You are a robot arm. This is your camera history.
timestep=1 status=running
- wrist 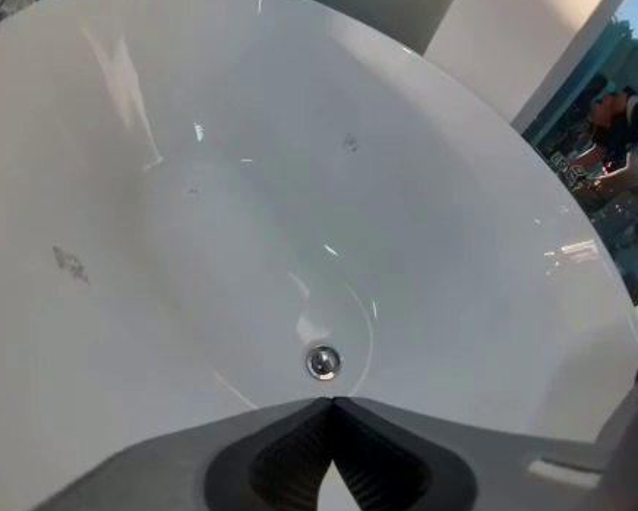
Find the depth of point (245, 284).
Roughly 446 mm.
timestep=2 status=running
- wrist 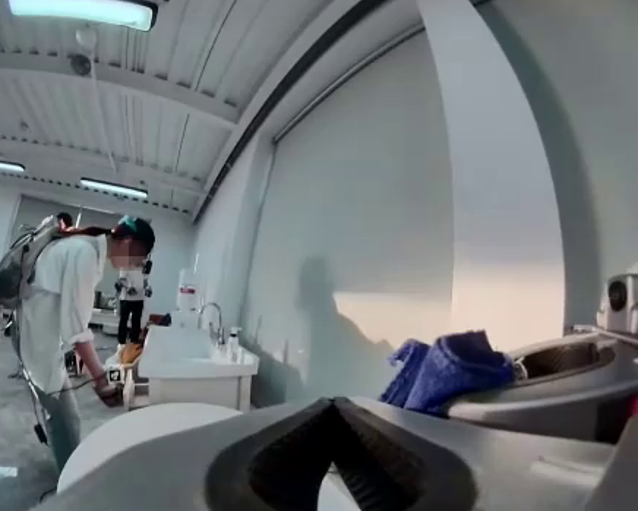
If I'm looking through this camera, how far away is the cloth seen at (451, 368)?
Roughly 83 mm.
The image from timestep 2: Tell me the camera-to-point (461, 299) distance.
Roughly 362 mm.
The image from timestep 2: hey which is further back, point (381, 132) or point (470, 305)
Point (381, 132).
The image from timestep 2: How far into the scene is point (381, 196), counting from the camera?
Roughly 802 mm.
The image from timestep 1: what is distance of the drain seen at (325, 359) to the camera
Roughly 390 mm.
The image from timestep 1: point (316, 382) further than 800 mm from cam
No.
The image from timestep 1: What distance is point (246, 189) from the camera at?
Roughly 559 mm.
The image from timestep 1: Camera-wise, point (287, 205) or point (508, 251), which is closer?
Point (508, 251).
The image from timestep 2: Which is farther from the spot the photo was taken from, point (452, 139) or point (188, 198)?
Point (188, 198).
